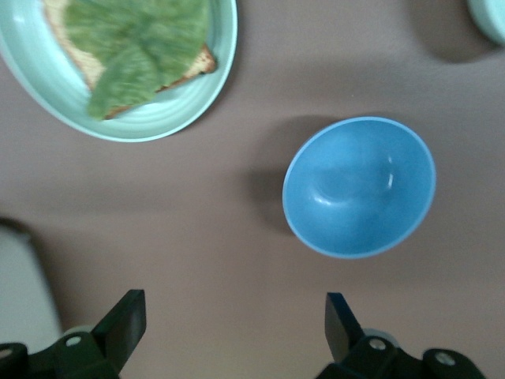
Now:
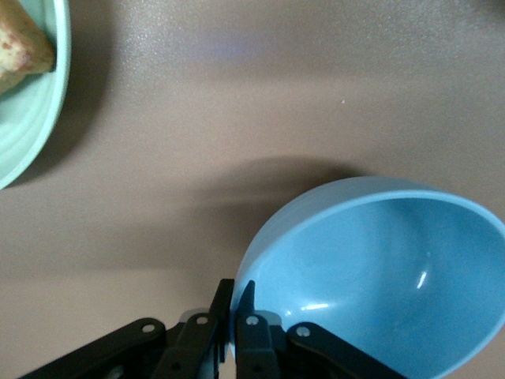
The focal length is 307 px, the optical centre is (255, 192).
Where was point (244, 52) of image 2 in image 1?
[303, 68]
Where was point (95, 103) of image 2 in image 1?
[224, 91]
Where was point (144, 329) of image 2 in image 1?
on the gripper
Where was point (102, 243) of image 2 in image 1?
[209, 174]
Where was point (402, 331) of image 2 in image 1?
[383, 222]
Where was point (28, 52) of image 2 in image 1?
[211, 63]
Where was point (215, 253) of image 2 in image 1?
[274, 183]
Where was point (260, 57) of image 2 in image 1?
[311, 71]
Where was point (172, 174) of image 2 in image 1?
[257, 132]
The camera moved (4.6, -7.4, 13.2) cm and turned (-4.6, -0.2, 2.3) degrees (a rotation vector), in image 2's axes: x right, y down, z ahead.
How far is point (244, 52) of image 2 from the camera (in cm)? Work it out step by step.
Match in image 1: (303, 68)
Lens distortion: small
Corrected for the turn = (303, 68) rotated by (4.6, 0.2, -2.3) degrees = (300, 36)
Disparity in x = 300 - 244 = 56 px
Pixels from centre = 300 - 255 = 45 px
Depth = (focal length × move right - pixels from centre × move ahead) / disparity = (307 × 4.6 - 45 × 13.2) / 56 = (1412.2 - 594) / 56 = 818.2 / 56 = 14.6 cm
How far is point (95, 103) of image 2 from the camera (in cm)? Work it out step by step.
Match in image 1: (224, 91)
Lens distortion: small
Corrected for the turn = (224, 91) rotated by (4.6, 0.2, -2.3) degrees = (220, 64)
Disparity in x = 220 - 95 = 125 px
Pixels from centre = 220 - 255 = -35 px
Depth = (focal length × move right - pixels from centre × move ahead) / disparity = (307 × 4.6 - (-35) × 13.2) / 125 = (1412.2 - (-462)) / 125 = 1874.2 / 125 = 15.0 cm
